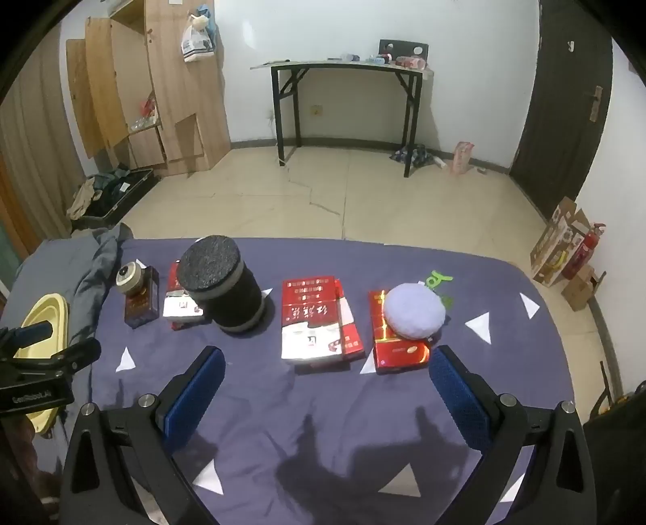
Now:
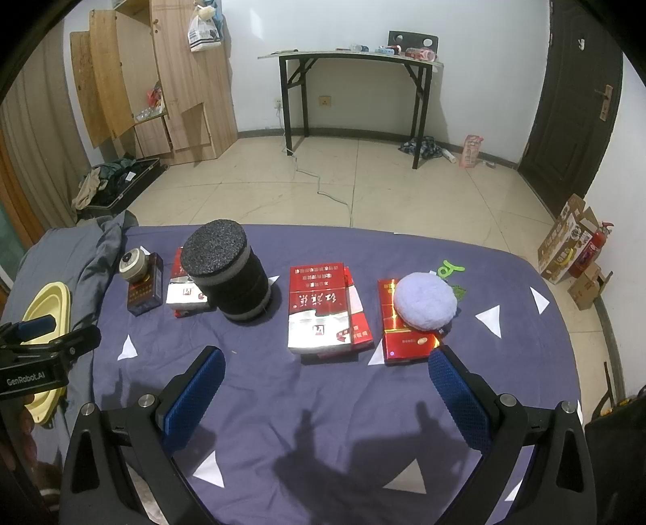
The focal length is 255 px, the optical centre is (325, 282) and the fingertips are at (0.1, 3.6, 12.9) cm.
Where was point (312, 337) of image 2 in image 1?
[305, 348]
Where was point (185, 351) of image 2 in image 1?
[181, 363]
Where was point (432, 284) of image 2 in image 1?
[420, 294]
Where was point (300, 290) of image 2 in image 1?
[293, 303]
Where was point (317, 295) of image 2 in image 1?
[308, 308]
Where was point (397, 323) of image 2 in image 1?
[387, 333]
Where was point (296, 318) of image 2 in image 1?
[289, 330]
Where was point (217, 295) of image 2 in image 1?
[212, 308]
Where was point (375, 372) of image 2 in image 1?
[367, 381]
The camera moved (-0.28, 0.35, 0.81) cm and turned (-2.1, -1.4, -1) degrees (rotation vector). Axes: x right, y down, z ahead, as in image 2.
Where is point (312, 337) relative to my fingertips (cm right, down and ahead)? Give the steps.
Same point in image 1: (305, 348)
Lens distortion: small
Without the rotation = (305, 348) rotated by (2.1, 1.4, 1) degrees = (310, 338)
Shift in x = 310 - 312 = -2 px, too small to triangulate
Depth ≈ 21.3 cm
Right of the camera = (x - centre x) · depth / focal length = (312 - 325) · 21.3 / 255 = -1.1 cm
Down from the camera = (y - centre y) · depth / focal length = (337 - 282) · 21.3 / 255 = 4.6 cm
Offset = (right, down, depth) - fingertips = (-1.1, 4.6, 21.3) - (0.1, 3.6, 12.9) = (-1.2, 1.0, 8.4) cm
Is that point where the fingertips would close? no
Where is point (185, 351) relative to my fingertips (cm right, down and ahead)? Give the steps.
Same point in image 1: (181, 363)
Lens distortion: too large to triangulate
Depth ≈ 24.4 cm
Right of the camera ≈ -15.6 cm
Down from the camera ≈ 7.6 cm
Offset = (right, down, depth) - fingertips = (-15.6, 7.6, 24.4) - (0.1, 3.6, 12.9) = (-15.7, 4.0, 11.5) cm
Is that point where the fingertips would close? no
